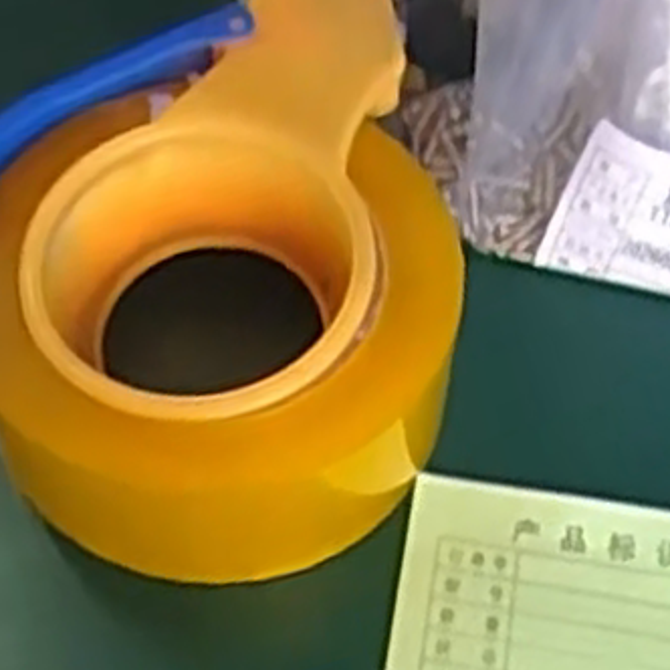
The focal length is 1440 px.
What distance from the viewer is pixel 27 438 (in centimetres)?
30.2

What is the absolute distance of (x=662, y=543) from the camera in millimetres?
339

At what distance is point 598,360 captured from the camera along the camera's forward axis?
1.525 ft

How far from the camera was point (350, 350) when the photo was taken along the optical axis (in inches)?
12.45

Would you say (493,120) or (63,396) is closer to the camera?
(63,396)

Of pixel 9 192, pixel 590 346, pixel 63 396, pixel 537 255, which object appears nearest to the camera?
pixel 63 396

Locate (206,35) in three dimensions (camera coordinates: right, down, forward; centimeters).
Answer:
(-3.1, -7.4, 35.0)

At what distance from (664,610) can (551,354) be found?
5.58 inches

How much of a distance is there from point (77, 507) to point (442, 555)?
8.5 cm

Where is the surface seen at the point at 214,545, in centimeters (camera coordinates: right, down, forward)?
(-2.7, 4.7, 32.0)

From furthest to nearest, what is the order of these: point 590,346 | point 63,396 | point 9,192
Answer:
point 590,346 → point 9,192 → point 63,396

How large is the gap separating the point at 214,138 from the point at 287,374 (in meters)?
0.067

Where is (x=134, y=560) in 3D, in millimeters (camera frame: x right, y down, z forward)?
(-45, 51, 325)

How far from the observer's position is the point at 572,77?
374mm

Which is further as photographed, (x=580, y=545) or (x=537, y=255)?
(x=537, y=255)

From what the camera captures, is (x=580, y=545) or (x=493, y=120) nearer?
(x=580, y=545)

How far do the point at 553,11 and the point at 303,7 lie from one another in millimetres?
62

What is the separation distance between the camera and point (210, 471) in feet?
0.991

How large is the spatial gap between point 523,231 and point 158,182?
98mm

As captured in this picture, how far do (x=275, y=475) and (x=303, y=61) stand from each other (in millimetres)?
106

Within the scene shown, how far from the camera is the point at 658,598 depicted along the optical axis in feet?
1.099

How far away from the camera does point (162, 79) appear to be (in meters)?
0.353

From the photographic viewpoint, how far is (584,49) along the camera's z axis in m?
0.370
